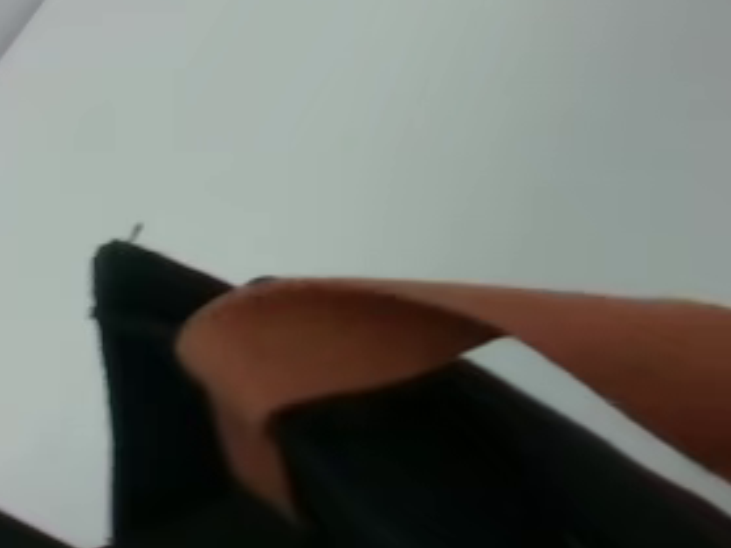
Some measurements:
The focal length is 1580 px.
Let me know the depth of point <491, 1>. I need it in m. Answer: Approximately 0.603 metres
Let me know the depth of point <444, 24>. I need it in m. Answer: Approximately 0.613 metres
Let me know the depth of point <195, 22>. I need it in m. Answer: Approximately 0.727 metres
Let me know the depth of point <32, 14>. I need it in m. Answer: Approximately 0.847 metres
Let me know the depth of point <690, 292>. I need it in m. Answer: Approximately 0.464 metres
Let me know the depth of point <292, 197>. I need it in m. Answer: Approximately 0.604 metres
